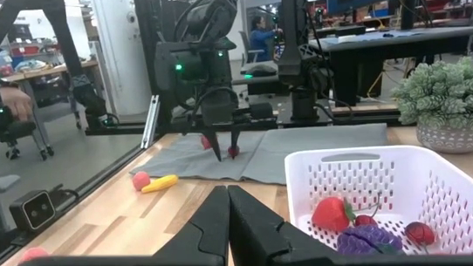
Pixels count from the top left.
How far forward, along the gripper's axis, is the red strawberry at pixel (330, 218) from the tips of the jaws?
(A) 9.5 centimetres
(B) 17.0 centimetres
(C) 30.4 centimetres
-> (B)
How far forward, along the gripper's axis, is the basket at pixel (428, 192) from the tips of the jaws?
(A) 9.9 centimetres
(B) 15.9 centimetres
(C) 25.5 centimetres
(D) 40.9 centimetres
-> (B)
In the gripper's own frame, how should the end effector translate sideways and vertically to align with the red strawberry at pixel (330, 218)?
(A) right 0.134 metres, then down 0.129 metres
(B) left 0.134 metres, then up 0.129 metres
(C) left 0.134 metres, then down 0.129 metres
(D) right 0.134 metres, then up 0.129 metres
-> (A)
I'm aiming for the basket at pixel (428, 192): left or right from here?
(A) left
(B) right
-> (B)
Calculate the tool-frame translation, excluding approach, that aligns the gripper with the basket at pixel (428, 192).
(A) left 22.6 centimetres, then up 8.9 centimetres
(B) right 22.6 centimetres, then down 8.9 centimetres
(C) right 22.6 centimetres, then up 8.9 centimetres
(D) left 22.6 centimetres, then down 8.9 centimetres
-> (B)
